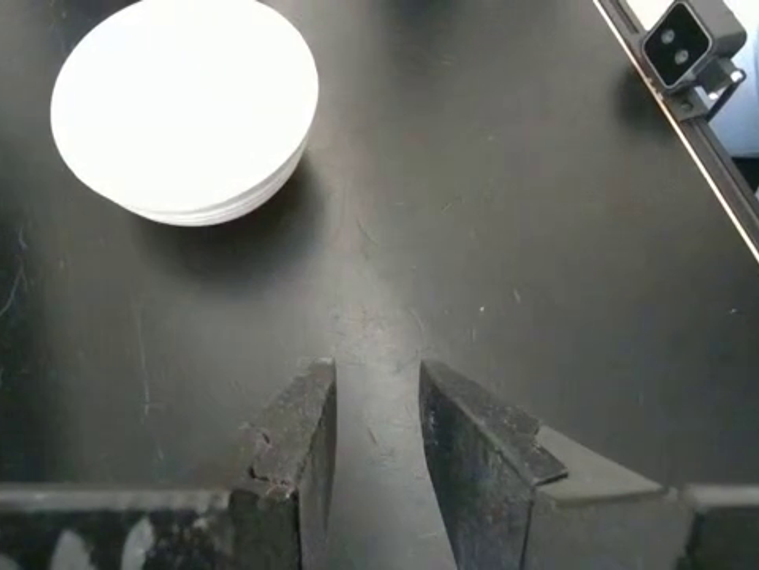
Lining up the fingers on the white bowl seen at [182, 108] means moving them 10.0 centimetres to the left and 5.3 centimetres up.
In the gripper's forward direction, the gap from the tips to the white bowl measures 22.5 centimetres.
